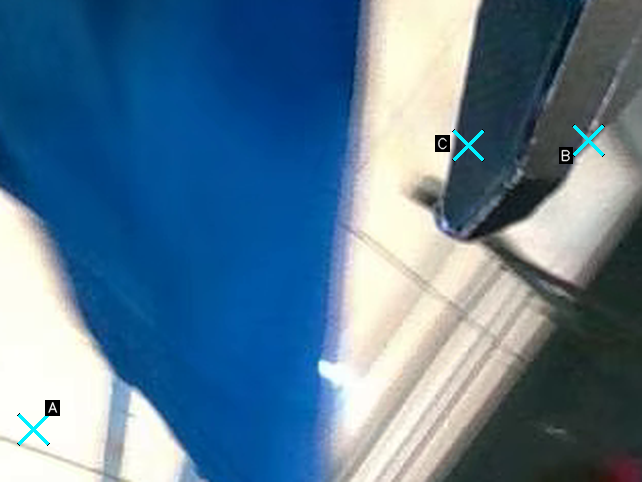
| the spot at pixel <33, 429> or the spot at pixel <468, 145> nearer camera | The spot at pixel <468, 145> |
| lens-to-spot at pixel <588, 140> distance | 8.9 cm |
